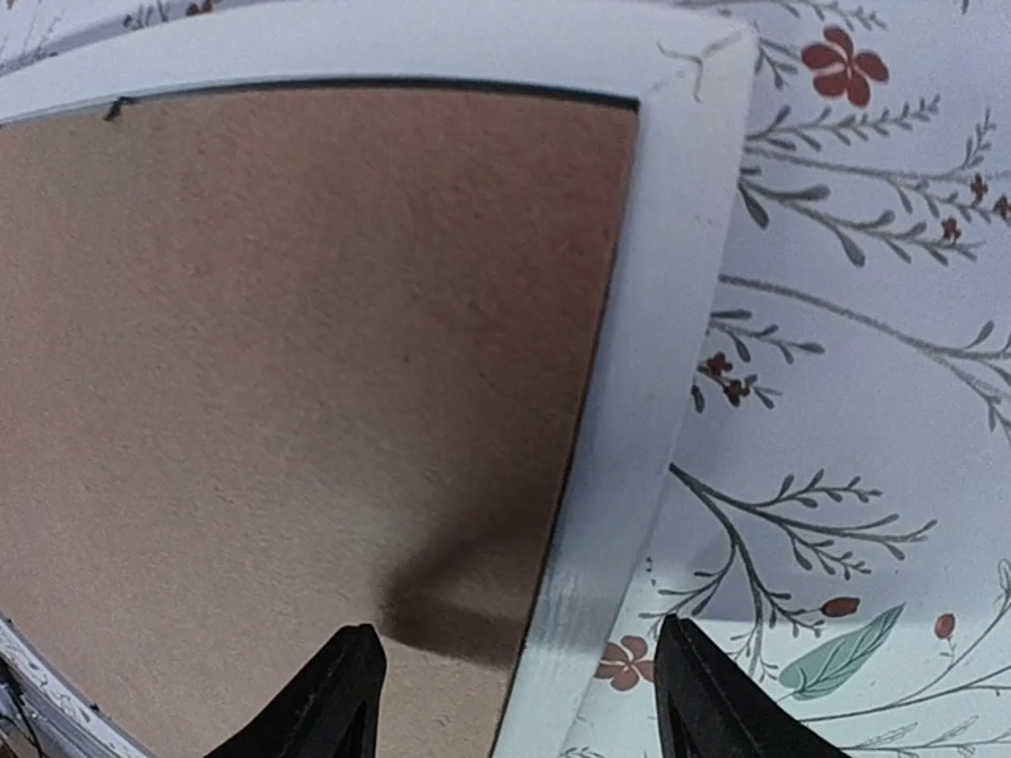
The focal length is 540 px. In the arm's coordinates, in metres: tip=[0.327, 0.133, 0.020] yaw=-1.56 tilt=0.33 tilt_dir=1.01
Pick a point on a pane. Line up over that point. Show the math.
Pane: pixel (300, 315)
Going straight down, the gripper lands at: (525, 627)
Offset right in the picture ≈ -0.041 m
Offset up in the picture ≈ 0.062 m
Picture right, in the arm's axes = (cos(yaw), sin(yaw)) = (cos(-1.56), sin(-1.56)) = (0.011, -1.000)
Picture up, in the arm's axes = (-sin(yaw), cos(yaw)) = (1.000, 0.011)
Move = offset right × picture right + offset up × picture up = -0.041 × (0.011, -1.000) + 0.062 × (1.000, 0.011) = (0.062, 0.042) m
New position = tip + move = (0.327, 0.133) + (0.062, 0.042) = (0.389, 0.175) m
Length of the move = √(0.062² + 0.042²) = 0.075 m
Lined up before moving (within 0.02 m)? 0.075 ≥ 0.02, so no
